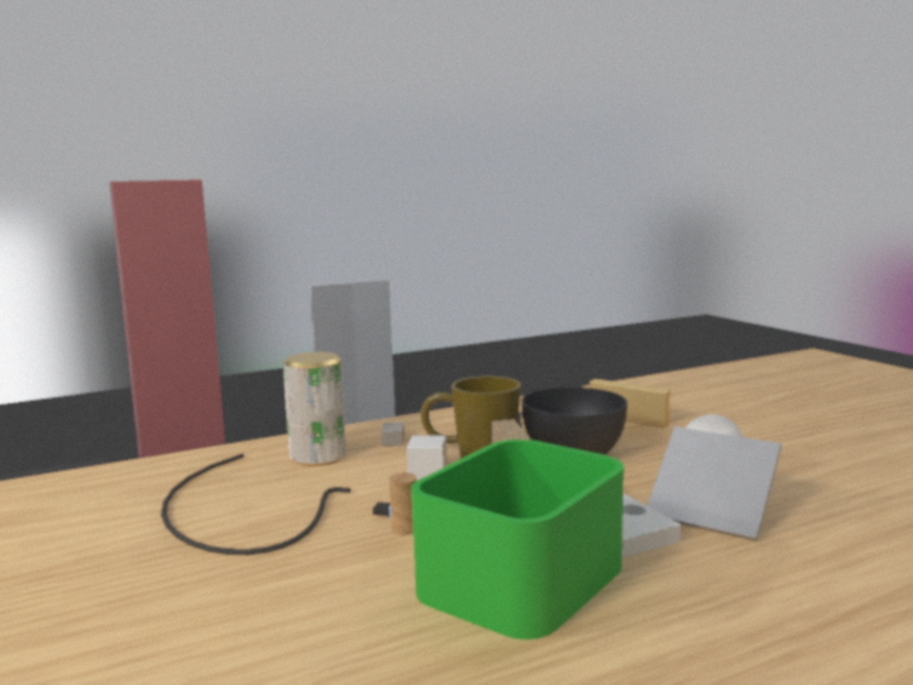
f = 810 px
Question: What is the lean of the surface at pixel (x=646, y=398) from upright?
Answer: 1°

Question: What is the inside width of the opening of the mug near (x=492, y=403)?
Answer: 72 millimetres

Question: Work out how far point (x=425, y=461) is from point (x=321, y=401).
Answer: 140 millimetres

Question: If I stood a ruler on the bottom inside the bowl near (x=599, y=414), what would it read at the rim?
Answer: 61 millimetres

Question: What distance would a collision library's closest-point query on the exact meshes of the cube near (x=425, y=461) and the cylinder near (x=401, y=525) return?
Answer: 110 millimetres

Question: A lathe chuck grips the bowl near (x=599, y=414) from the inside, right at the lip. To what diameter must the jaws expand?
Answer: 117 millimetres

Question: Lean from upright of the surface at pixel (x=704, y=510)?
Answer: 50°

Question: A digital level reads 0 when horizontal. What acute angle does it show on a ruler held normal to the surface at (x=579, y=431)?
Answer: 7°

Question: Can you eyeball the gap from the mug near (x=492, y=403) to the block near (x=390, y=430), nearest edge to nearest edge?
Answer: 48 millimetres

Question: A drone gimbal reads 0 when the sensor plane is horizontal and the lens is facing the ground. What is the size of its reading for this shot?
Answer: 78°

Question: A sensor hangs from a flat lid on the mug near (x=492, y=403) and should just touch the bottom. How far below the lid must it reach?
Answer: 80 millimetres

